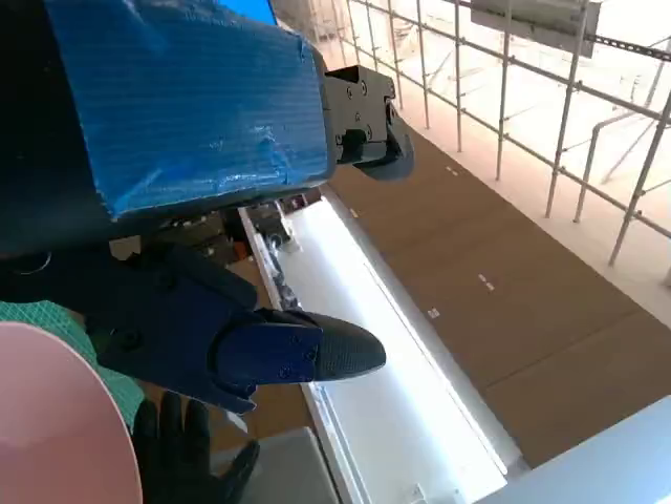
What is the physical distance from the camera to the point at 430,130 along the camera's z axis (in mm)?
4006

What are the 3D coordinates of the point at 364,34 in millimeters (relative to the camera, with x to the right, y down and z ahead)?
(343, -2518, 4673)

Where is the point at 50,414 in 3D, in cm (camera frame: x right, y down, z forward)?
(-22.2, 12.5, 31.8)

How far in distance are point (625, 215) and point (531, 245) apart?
74.0cm

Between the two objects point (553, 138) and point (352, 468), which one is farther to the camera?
point (553, 138)

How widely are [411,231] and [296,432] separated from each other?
1560mm

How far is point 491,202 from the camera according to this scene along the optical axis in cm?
279.4

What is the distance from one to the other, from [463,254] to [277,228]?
1.497m

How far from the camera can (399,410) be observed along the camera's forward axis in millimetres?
2102

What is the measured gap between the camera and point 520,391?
189.1 cm

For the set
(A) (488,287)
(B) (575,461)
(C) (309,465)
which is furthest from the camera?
(A) (488,287)

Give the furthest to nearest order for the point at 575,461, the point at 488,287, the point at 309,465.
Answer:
the point at 488,287 > the point at 309,465 > the point at 575,461

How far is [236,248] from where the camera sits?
3.057 m

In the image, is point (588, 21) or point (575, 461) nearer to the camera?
point (575, 461)

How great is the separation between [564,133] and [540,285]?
1.284m

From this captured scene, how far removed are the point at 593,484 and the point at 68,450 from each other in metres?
1.085

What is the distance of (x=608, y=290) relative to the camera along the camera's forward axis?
214.7 cm

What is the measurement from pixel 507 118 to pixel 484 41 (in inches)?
25.35

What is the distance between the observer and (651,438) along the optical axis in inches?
38.01

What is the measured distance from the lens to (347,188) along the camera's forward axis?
10.610 feet

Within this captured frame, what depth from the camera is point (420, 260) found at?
8.424ft

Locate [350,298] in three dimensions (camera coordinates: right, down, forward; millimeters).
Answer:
(108, 291, 2725)

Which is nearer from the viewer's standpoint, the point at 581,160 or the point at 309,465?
the point at 309,465
